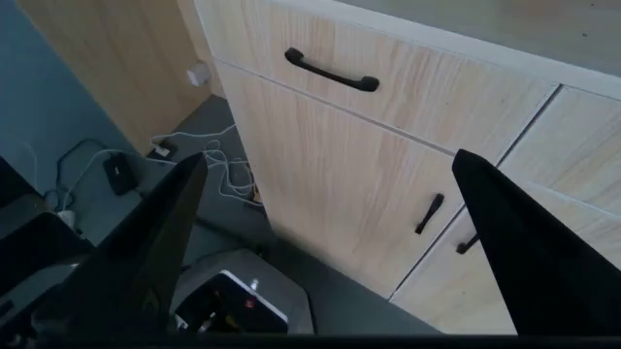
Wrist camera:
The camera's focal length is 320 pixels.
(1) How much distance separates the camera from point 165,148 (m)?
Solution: approx. 1.352 metres
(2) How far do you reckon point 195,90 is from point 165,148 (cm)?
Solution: approx. 34.5 centimetres
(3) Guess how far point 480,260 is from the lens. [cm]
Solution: approx. 53.0 centimetres
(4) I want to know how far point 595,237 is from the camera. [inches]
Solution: approx. 14.9 inches
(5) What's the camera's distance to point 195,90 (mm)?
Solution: approx. 1520 millimetres
